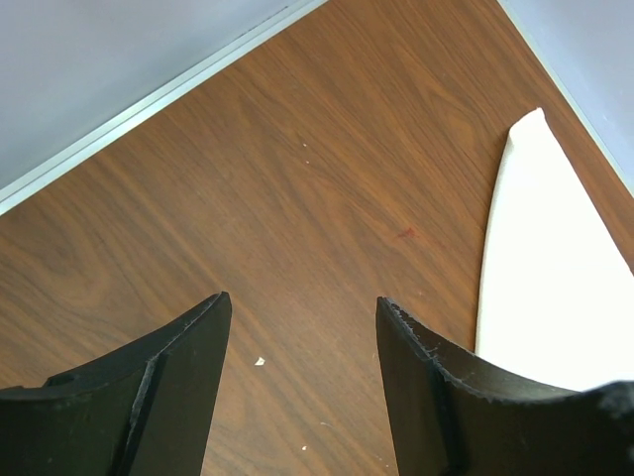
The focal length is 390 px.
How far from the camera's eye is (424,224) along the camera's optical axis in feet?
1.317

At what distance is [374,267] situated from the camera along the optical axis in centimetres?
37.9

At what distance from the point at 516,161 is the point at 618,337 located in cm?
25.3

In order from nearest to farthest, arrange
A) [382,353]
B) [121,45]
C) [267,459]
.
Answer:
[382,353] < [121,45] < [267,459]

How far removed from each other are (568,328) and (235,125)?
43.1cm

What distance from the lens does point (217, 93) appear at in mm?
349

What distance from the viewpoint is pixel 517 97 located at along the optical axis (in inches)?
18.05

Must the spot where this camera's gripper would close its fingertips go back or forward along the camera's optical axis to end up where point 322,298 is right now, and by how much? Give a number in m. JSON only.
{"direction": "forward", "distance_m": 0.212}

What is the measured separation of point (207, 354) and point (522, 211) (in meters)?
0.425

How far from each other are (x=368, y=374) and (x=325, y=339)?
0.055 metres

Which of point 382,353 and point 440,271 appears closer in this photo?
point 382,353

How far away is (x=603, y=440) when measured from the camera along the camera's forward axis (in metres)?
0.036

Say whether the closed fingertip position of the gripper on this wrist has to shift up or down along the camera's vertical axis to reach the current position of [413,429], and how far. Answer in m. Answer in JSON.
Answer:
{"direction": "down", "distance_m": 0.021}

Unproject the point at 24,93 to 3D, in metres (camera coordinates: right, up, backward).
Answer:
(-0.208, 0.102, -0.266)

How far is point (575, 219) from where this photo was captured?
466 mm

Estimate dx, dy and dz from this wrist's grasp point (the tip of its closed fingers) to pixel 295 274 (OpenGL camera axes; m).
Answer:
(-0.017, -0.006, -0.206)

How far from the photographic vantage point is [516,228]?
43.7 centimetres

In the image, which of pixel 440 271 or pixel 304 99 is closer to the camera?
pixel 304 99

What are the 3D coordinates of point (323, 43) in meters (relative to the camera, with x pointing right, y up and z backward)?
(0.000, 0.199, -0.386)

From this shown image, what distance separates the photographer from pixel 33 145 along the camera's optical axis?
30.0 cm

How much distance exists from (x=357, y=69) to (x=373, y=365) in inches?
11.65

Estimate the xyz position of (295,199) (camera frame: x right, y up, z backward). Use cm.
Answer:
(-2.6, 3.9, -36.2)

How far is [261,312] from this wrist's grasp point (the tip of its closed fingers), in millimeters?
203

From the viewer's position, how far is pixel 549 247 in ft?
1.475

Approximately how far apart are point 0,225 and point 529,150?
1.722ft

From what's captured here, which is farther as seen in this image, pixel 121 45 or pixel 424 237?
pixel 424 237

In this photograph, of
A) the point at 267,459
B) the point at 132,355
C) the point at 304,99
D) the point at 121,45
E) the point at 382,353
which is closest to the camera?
the point at 132,355
